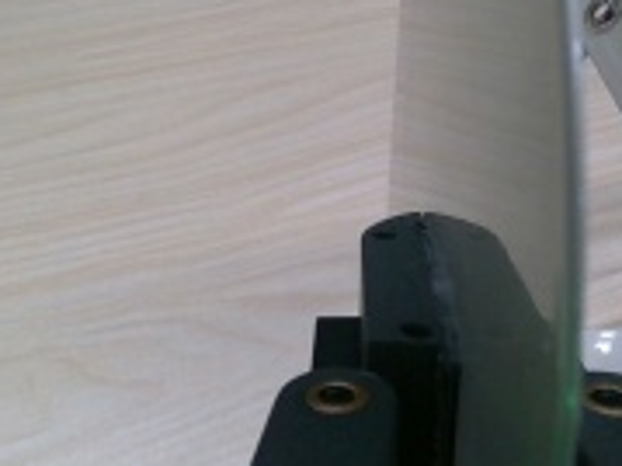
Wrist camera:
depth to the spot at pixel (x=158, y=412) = 21.5 centimeters
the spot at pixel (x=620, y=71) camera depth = 19.0 centimeters
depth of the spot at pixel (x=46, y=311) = 24.3 centimeters
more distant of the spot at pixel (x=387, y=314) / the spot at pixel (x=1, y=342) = the spot at pixel (x=1, y=342)
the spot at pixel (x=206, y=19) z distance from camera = 37.9 centimeters
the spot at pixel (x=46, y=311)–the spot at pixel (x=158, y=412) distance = 5.5 centimeters
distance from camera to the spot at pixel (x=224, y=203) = 27.9 centimeters
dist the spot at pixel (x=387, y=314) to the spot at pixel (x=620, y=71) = 13.2 centimeters
